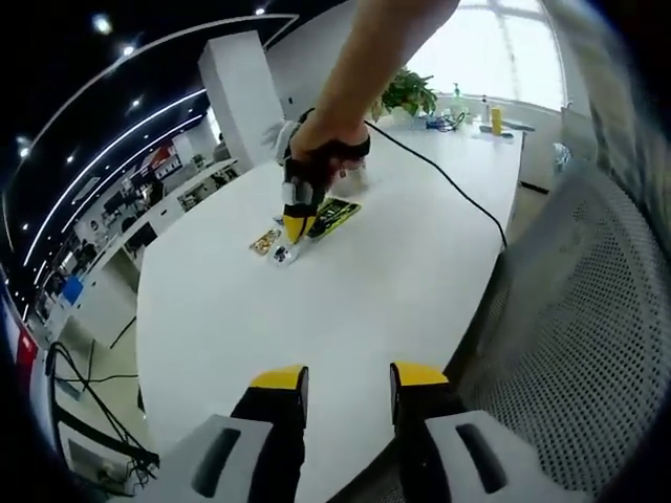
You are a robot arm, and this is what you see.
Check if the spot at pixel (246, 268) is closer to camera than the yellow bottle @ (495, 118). yes
